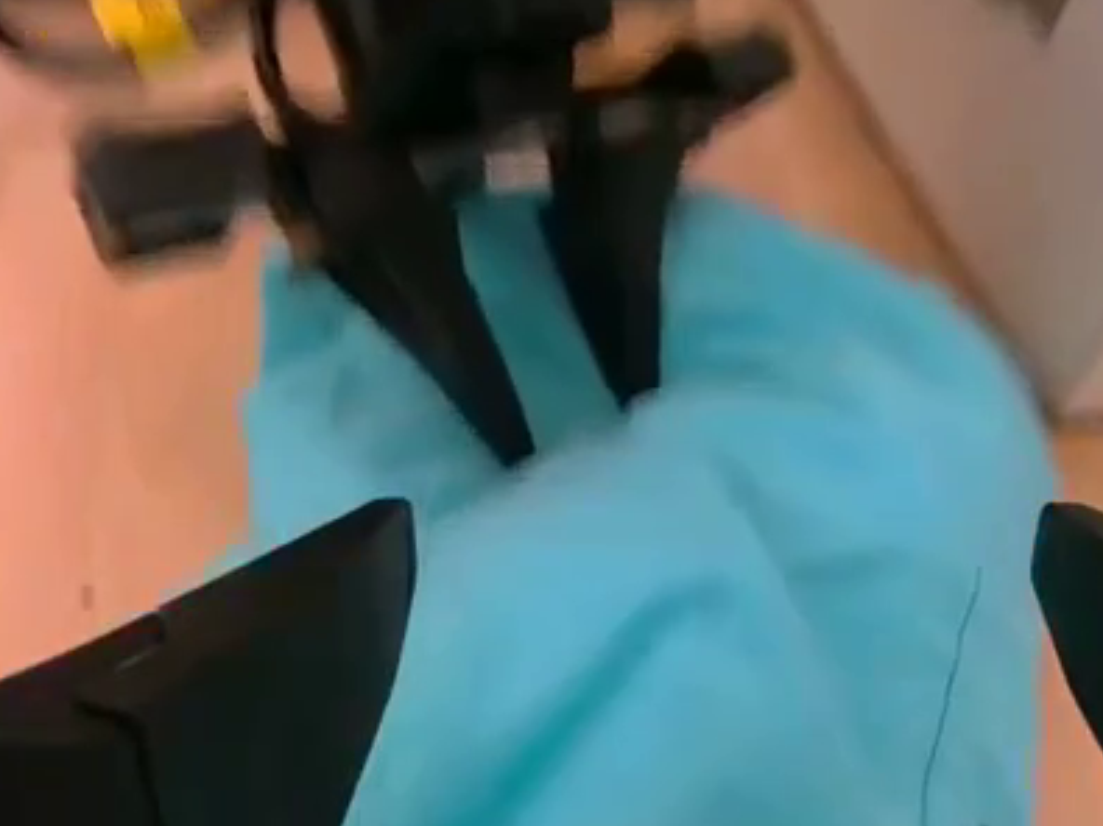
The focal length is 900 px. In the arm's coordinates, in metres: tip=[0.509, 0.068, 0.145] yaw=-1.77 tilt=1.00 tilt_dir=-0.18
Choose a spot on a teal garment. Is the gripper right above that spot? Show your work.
Teal garment: pixel (710, 718)
Where the gripper would land: (705, 744)
Error right in the picture ≈ 0.001 m
Error up in the picture ≈ 0.005 m
Picture right, in the arm's axes = (cos(yaw), sin(yaw)) = (cos(-1.77), sin(-1.77)) = (-0.198, -0.980)
Picture up, in the arm's axes = (-sin(yaw), cos(yaw)) = (0.980, -0.198)
Move = error right × picture right + error up × picture up = 0.001 × (-0.198, -0.980) + 0.005 × (0.980, -0.198) = (0.005, -0.002) m
Goal = tip + move = (0.509, 0.068) + (0.005, -0.002) = (0.514, 0.066) m
Distance to move = √(0.005² + (-0.002)²) = 0.005 m
Lined up (within 0.02 m)? 0.005 < 0.02, so yes
